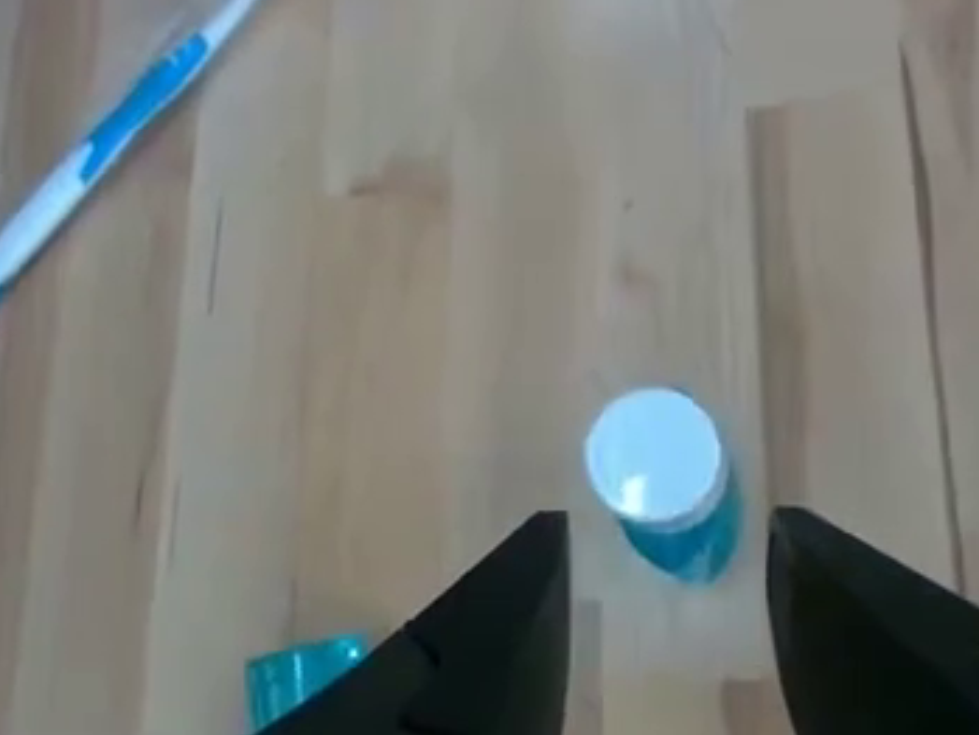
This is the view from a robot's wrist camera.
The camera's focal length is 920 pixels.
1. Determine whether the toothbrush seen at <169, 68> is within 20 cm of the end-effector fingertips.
no
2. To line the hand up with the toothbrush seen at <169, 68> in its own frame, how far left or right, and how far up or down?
left: 14.9 cm / up: 5.3 cm
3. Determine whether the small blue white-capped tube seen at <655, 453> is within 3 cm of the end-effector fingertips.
no
